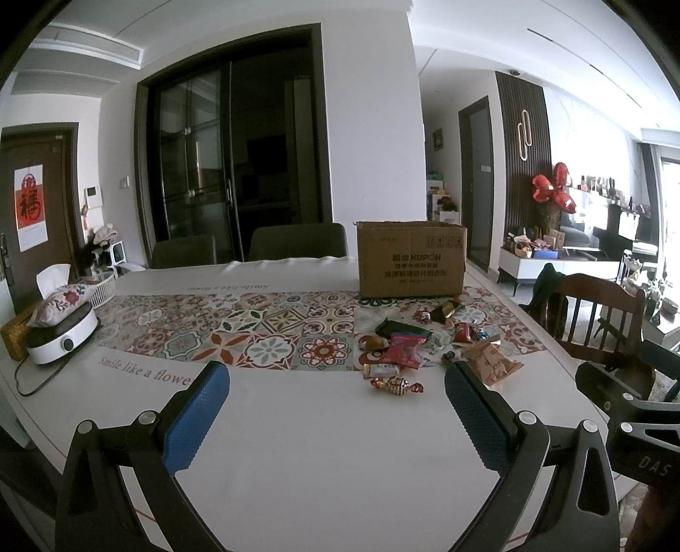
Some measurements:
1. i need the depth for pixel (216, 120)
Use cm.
144.2
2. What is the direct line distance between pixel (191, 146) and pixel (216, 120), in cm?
27.3
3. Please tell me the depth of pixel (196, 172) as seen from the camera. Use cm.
159.8
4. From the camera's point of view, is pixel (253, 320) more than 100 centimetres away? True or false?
False.
